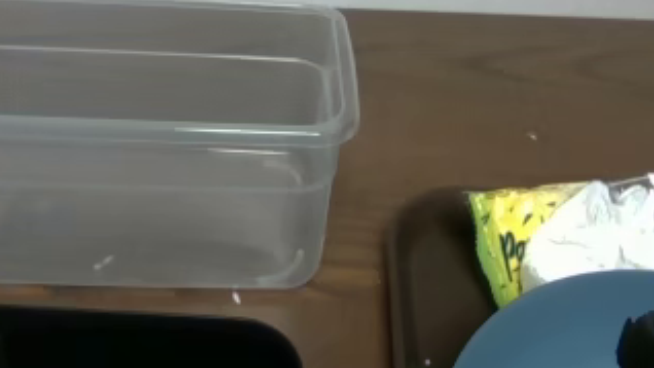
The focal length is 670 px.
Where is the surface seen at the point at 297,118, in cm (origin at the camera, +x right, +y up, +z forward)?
(-1.8, 3.9, 38.9)

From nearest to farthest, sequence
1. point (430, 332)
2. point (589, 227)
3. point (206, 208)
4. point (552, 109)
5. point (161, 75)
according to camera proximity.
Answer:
point (206, 208) → point (430, 332) → point (589, 227) → point (161, 75) → point (552, 109)

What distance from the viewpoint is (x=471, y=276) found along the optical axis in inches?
13.54

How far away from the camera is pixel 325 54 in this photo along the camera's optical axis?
35.5 cm

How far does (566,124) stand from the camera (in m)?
0.47

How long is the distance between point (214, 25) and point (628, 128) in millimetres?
301

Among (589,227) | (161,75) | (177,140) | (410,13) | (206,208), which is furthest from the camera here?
(410,13)

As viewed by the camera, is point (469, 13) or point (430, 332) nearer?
point (430, 332)

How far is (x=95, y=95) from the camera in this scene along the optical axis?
38.4cm

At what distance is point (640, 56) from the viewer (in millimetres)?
569

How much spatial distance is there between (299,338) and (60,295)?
0.376ft

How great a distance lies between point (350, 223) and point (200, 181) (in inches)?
4.58

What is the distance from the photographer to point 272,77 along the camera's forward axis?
37.9cm

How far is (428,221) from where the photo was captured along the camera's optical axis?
0.38m

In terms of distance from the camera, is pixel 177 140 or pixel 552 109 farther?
pixel 552 109

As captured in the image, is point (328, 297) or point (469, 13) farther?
point (469, 13)

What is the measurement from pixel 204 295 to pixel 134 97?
131 mm

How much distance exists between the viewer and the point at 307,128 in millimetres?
270

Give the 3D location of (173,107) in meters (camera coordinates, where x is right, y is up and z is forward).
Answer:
(-0.090, 0.045, 0.389)

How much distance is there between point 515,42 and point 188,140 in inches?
15.67

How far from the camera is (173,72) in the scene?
37.7 centimetres

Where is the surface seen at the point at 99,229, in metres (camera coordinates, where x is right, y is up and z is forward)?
(-0.102, -0.020, 0.300)

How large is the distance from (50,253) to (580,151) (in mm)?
330
